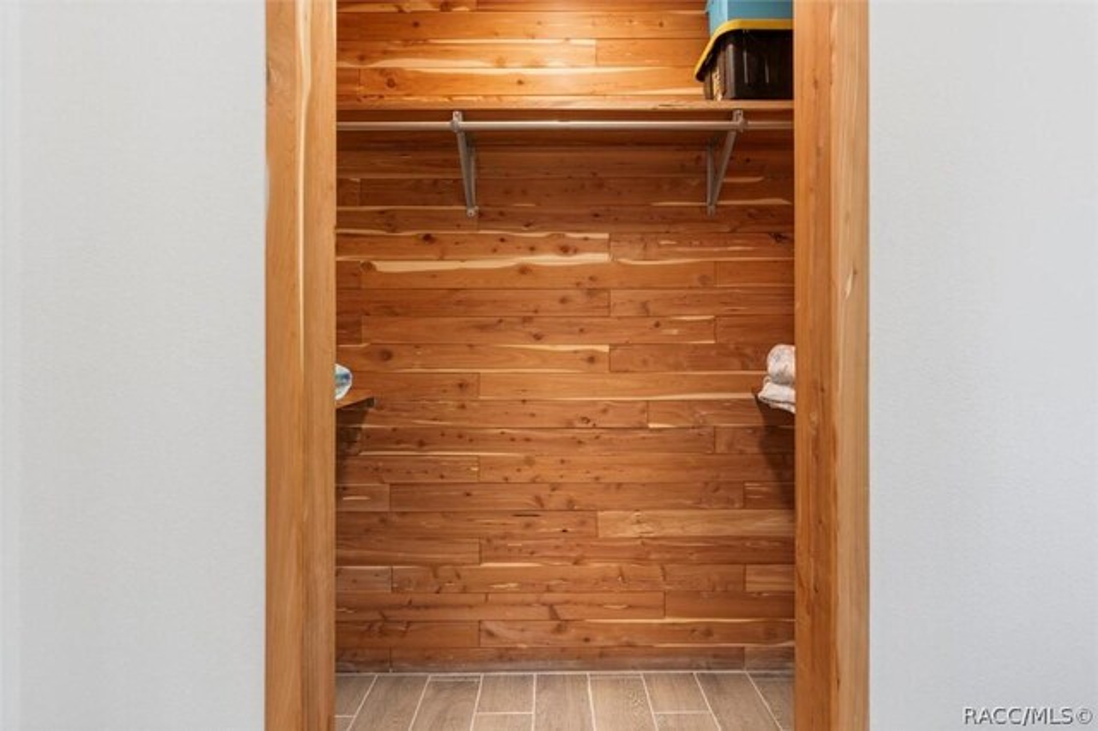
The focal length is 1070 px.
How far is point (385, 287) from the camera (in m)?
3.31
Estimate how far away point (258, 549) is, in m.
1.84
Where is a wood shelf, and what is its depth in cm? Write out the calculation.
Position in the image: (558, 108)
Opposite edges: (338, 112), (791, 108)
Size in pixels = sqrt((791 - 338)**2 + (112 - 108)**2) = 453 px
True size ~ 124.9 cm
Distance from the camera = focal length * true size / size in pixels = 1070 * 124.9 / 453 = 295.0 cm
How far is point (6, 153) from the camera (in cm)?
184.6
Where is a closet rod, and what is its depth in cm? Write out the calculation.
Position in the image: (470, 127)
Opposite edges: (337, 127), (790, 127)
Size in pixels = 790 - 337 = 453 px
True size ~ 133.3 cm
Distance from the camera = focal length * true size / size in pixels = 1070 * 133.3 / 453 = 314.9 cm
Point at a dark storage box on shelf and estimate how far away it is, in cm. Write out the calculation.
Position in the image: (748, 64)
Opposite edges: (697, 74), (791, 57)
Size in pixels = sqrt((791 - 697)**2 + (74 - 57)**2) = 96 px
True size ~ 26.6 cm
Distance from the camera = focal length * true size / size in pixels = 1070 * 26.6 / 96 = 296.5 cm
